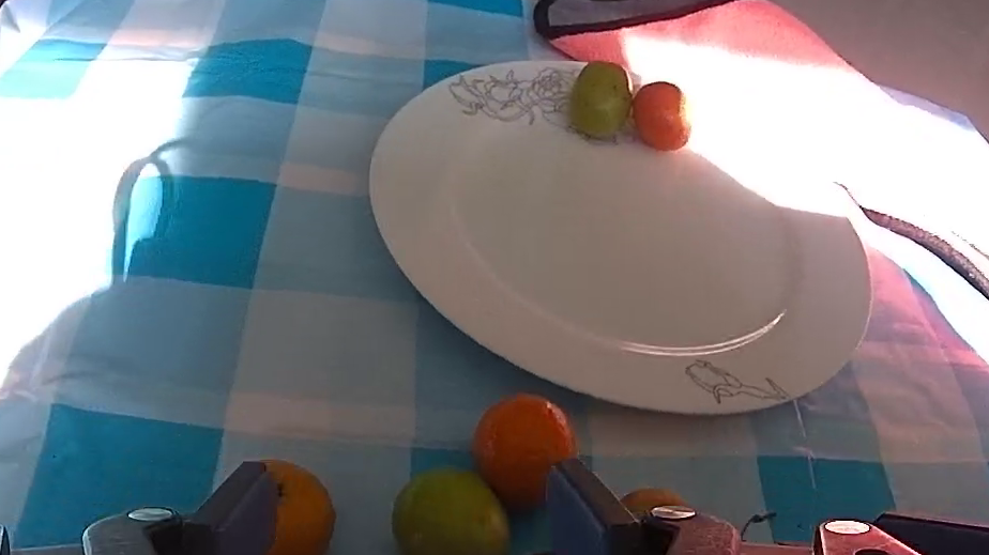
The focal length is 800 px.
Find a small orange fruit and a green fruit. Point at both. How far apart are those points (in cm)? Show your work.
Small orange fruit: at (523, 433), depth: about 20.9 cm
Green fruit: at (446, 520), depth: about 19.4 cm
Gap in the image plane: about 2.9 cm
Depth gap = 20.9 - 19.4 = 1.5 cm
Straight-line distance = sqrt(gap in the image plane^2 + depth gap^2) = sqrt(2.9^2 + 1.5^2) = 3.3 cm
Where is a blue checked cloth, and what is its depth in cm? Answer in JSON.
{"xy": [120, 278], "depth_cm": 26.7}
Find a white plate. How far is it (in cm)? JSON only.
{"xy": [619, 268], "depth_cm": 28.8}
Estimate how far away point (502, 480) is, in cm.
20.8
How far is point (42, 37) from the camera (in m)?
0.383
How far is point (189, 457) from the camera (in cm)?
22.3
